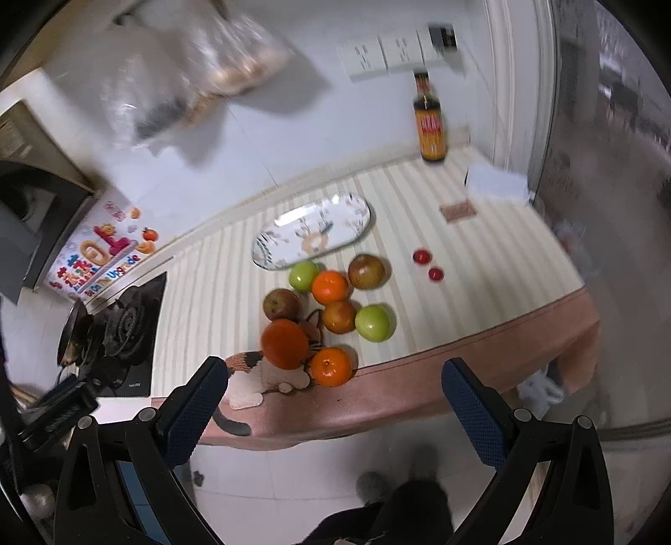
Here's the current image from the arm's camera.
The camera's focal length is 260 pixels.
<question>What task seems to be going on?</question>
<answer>Probably picking up or sorting fruit</answer>
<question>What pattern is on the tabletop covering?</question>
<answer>Pale stripes</answer>
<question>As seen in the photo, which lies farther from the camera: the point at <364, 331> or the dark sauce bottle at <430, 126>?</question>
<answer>dark sauce bottle at <430, 126></answer>
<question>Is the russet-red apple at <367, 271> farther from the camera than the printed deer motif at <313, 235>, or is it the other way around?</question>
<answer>printed deer motif</answer>
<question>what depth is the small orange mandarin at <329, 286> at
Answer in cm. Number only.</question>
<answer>43.2</answer>
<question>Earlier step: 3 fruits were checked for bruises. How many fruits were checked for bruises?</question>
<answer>3 fruits were checked for bruises.</answer>
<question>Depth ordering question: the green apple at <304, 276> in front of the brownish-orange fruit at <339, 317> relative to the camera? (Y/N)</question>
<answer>N.</answer>
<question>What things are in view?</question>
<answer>A striped table holds assorted fruit, a patterned tray, a bottle and two small red round items, with a stove to the left and a gripper in front.</answer>
